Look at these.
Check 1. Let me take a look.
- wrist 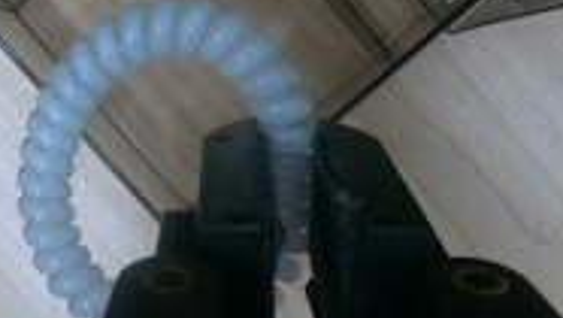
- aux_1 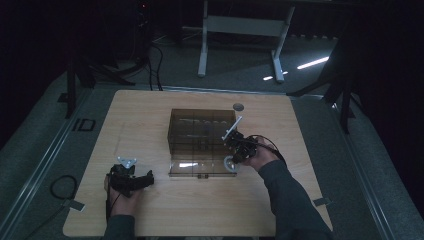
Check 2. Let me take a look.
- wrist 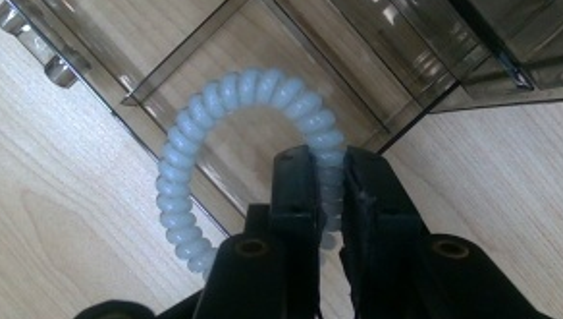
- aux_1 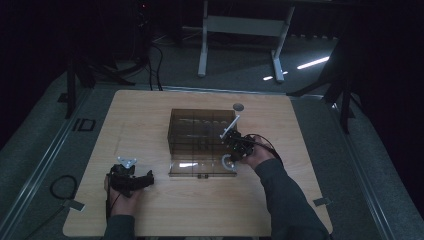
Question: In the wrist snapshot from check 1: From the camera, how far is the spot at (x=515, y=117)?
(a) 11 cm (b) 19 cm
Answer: (b) 19 cm

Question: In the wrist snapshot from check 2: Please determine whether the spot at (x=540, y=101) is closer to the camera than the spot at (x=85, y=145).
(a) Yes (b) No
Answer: (a) Yes

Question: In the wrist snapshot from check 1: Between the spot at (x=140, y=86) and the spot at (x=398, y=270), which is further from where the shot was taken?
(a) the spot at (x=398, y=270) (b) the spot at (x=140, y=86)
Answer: (b) the spot at (x=140, y=86)

